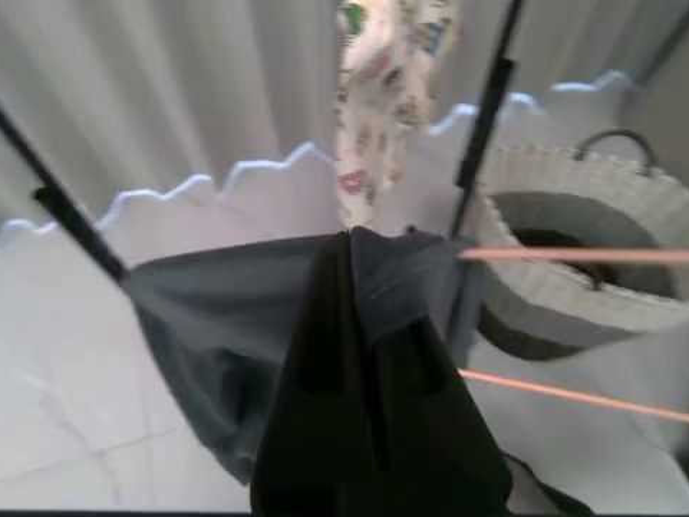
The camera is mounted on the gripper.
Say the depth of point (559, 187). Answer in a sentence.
In camera coordinates, point (559, 187) has a depth of 43.5 inches.
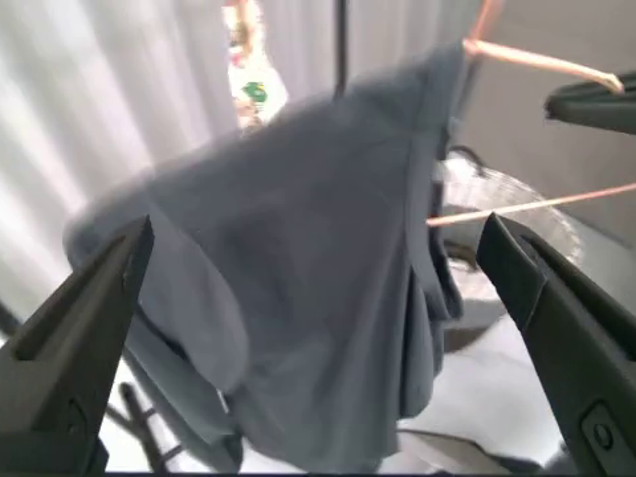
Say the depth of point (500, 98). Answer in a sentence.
In camera coordinates, point (500, 98) has a depth of 66.1 inches.
